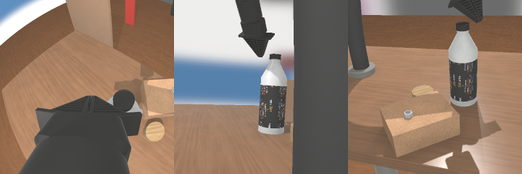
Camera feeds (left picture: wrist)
Operator: how much do we shift the wrist sideways to center the fingers on the cylinder
Give it in cm.
Robot: 15.4 cm to the right
Operator: vertical offset of the box from the tool axis in the end effector's frame, in cm?
Robot: 5.4 cm down
Operator: What is the projected distance from the fingertips to the box along the approach direction, in cm?
Robot: 11.5 cm
Operator: Based on the wrist camera image, which vertical direction must the end effector shift to point directly at the cylinder?
Robot: down
Operator: which way to nudge the arm for the box, left or right
Robot: right
Operator: Is the gripper going to be short of the cylinder even after moving 4 cm in the direction it points? Write 1 for yes and 0 for no.
Robot: 1
